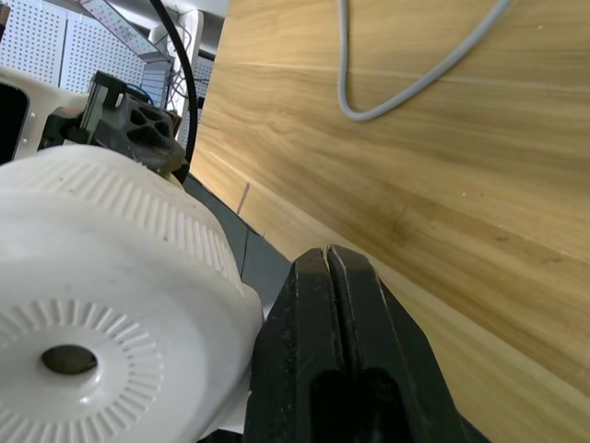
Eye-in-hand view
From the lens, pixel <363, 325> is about 0.063 meters away.
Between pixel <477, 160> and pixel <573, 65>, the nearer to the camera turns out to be pixel <573, 65>.
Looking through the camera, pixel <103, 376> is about 0.065 meters away.
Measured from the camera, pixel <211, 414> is 0.068 meters away.
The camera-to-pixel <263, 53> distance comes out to 0.476 meters.
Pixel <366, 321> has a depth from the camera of 0.064 meters.
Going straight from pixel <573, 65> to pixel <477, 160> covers 0.067 meters.
